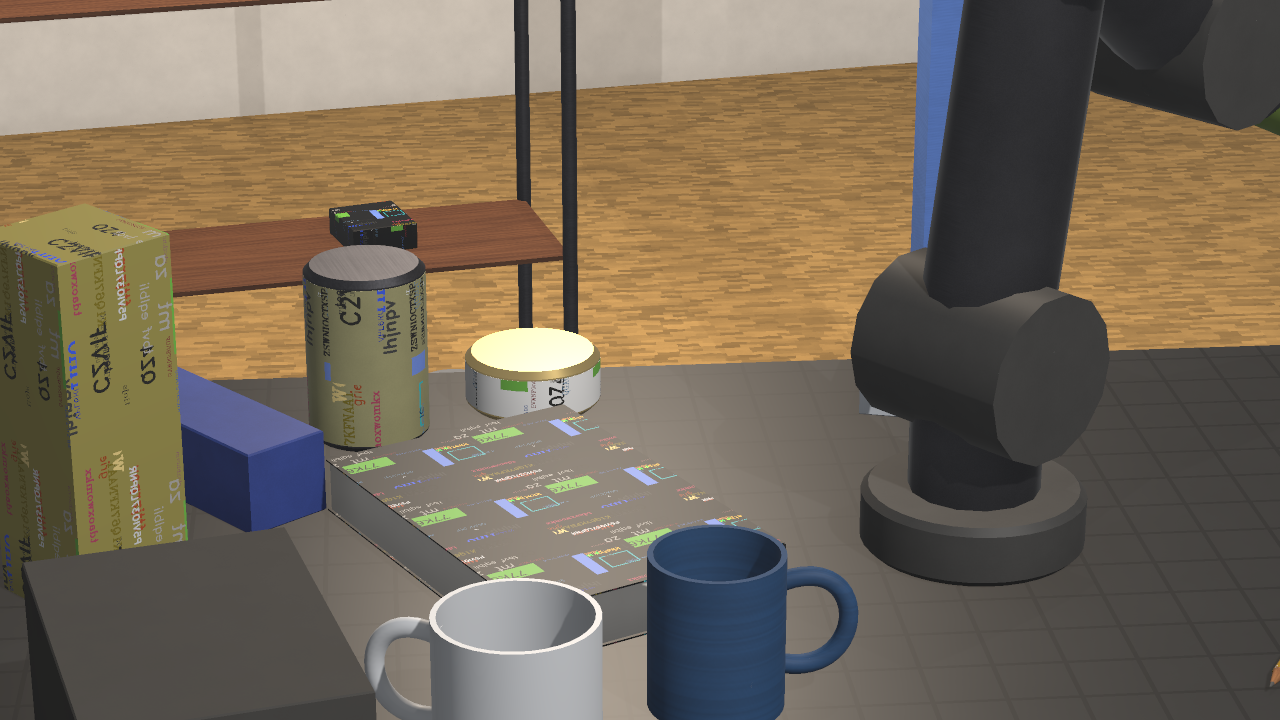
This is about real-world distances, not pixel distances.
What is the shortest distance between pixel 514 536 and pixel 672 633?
17.8 centimetres

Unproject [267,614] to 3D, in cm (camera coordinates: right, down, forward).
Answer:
(-17.1, 11.7, 134.8)

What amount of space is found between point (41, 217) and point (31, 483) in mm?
141

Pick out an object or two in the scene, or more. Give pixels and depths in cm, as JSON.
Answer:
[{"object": "can", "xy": [366, 346], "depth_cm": 175.0}, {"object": "book", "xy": [523, 508], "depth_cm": 162.4}]

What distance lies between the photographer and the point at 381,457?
1690 millimetres

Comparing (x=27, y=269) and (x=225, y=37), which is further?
(x=225, y=37)

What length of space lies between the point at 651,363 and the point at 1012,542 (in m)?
2.163

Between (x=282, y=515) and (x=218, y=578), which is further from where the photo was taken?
(x=282, y=515)

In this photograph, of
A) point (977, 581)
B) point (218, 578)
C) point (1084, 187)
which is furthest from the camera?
point (1084, 187)

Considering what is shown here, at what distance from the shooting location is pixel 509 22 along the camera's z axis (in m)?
4.849

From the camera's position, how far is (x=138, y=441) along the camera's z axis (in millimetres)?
1548

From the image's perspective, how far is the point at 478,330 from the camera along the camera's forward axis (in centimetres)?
385.7

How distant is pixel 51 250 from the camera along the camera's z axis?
1.501 m

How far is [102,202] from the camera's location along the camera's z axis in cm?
435.8

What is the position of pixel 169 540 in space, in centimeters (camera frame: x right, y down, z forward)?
(-25.3, 9.7, 158.1)

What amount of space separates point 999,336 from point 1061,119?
11.9 cm

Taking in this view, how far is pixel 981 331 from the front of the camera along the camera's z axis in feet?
5.132

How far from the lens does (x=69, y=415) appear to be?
1510mm
